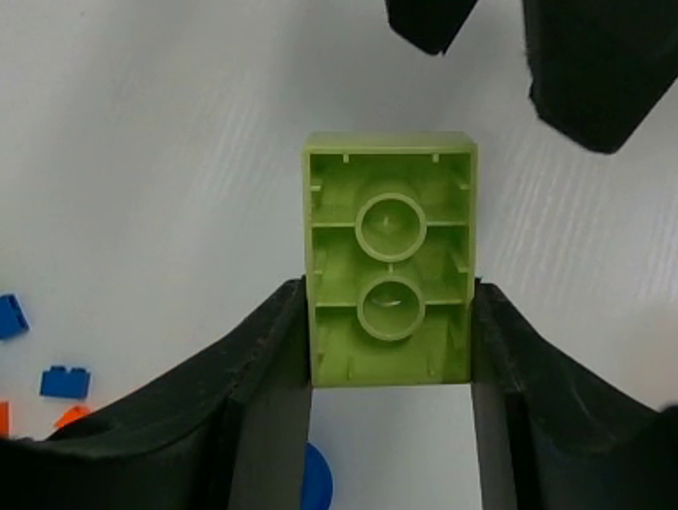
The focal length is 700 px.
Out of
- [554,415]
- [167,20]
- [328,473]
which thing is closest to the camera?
[554,415]

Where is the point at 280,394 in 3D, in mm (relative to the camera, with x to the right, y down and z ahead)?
(-9, 21, 111)

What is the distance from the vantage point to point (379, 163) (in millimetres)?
124

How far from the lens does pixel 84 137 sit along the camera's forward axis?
29.7 centimetres

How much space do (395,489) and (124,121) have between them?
0.617 ft

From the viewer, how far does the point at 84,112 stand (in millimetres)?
297

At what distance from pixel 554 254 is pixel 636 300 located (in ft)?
0.134

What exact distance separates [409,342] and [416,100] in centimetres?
18.2

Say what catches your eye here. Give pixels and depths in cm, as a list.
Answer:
- lime-green lego (386,257): 12.3 cm

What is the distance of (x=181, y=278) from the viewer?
0.963 ft

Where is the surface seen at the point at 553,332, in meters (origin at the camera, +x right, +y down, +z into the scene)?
(0.091, 0.033, 0.288)

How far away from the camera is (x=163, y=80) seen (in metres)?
0.297

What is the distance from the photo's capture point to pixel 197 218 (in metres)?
0.294

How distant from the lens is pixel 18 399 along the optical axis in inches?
11.55

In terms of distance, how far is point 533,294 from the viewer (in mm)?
289

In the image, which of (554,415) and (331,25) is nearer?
(554,415)

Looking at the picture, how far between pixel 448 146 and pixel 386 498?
0.205m
